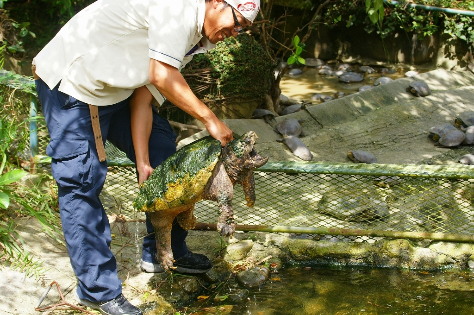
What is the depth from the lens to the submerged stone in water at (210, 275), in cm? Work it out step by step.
Opposite edges: (204, 280), (216, 273)
True span across the view ≈ 9.0 cm
Apparent span = sqrt((216 - 204)^2 + (280 - 273)^2) = 14 px
Focal length ≈ 430 px
Distance = focal length * true span / apparent span = 430 * 9.0 / 14 = 276.4 cm
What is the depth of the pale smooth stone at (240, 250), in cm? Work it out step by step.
Opposite edges: (223, 255), (253, 245)
True span across the view ≈ 21.9 cm
Apparent span = sqrt((253 - 223)^2 + (255 - 245)^2) = 32 px
Distance = focal length * true span / apparent span = 430 * 21.9 / 32 = 294.3 cm
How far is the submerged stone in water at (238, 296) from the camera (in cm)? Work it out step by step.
Opposite edges: (228, 295), (248, 292)
True span across the view ≈ 12.6 cm
Apparent span = sqrt((248 - 228)^2 + (295 - 292)^2) = 20 px
Distance = focal length * true span / apparent span = 430 * 12.6 / 20 = 270.9 cm
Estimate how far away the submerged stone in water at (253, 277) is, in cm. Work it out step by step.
Opposite edges: (239, 283), (269, 269)
True span across the view ≈ 21.8 cm
Apparent span = sqrt((269 - 239)^2 + (283 - 269)^2) = 33 px
Distance = focal length * true span / apparent span = 430 * 21.8 / 33 = 284.1 cm
